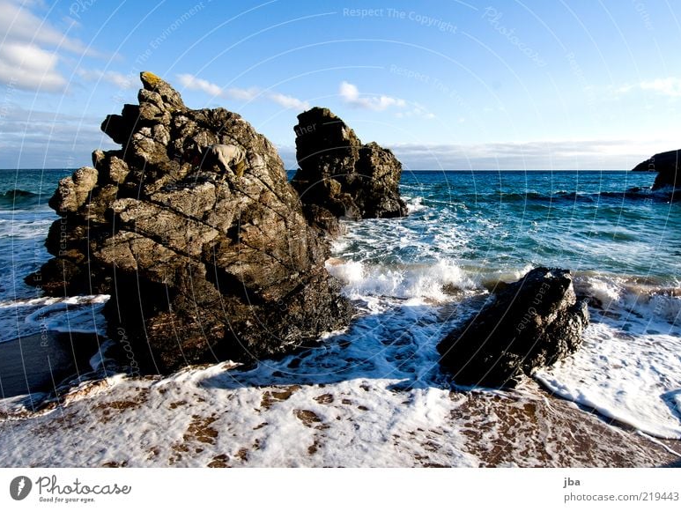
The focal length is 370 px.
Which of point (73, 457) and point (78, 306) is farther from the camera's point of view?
point (78, 306)

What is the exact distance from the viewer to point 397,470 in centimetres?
480

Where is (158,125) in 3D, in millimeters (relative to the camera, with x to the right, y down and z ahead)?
(-4744, -3379, 9622)

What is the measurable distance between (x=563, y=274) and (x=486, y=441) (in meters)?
4.45

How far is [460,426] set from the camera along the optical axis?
5998mm

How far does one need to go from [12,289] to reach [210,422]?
1117 cm

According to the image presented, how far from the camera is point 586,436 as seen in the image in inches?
230

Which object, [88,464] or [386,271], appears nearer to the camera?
[88,464]

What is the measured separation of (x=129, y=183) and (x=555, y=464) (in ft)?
35.3

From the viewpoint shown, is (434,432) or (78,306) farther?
(78,306)

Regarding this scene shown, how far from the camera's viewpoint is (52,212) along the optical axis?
32902mm

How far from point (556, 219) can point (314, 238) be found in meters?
26.3

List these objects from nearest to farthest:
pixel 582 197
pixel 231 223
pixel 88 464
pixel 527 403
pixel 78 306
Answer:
pixel 88 464 → pixel 527 403 → pixel 231 223 → pixel 78 306 → pixel 582 197

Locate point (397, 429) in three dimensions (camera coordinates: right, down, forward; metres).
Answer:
(0.92, 2.81, 5.92)

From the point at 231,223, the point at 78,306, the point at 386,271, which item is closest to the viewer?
the point at 231,223

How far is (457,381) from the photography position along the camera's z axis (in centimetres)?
724

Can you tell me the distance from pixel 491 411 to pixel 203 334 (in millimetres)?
5764

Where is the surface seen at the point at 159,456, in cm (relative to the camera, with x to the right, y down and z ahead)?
(-260, 288, 530)

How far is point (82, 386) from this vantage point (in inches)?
270

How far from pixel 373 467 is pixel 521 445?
2.38 meters

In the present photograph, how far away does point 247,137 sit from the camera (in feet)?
33.5

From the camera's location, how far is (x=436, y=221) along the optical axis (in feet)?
90.9

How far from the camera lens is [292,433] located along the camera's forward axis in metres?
5.75
